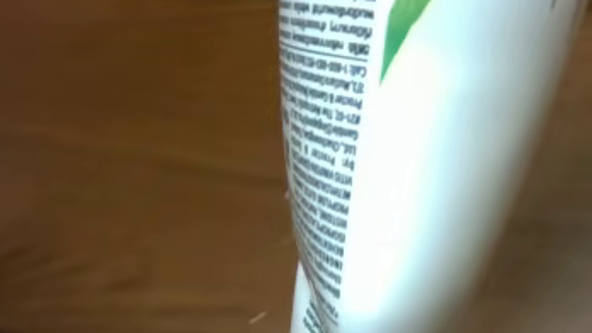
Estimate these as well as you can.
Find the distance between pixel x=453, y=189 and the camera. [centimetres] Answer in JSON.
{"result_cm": 7.6}
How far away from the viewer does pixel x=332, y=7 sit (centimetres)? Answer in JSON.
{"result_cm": 8.2}
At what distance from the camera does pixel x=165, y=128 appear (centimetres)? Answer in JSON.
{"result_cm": 45.3}
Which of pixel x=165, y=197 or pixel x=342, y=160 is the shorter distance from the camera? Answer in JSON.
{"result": "pixel x=342, y=160"}
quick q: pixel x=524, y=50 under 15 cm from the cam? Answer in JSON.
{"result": true}
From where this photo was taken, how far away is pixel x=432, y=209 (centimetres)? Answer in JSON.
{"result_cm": 7.6}
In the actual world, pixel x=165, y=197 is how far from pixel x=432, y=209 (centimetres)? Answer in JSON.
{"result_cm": 36.4}
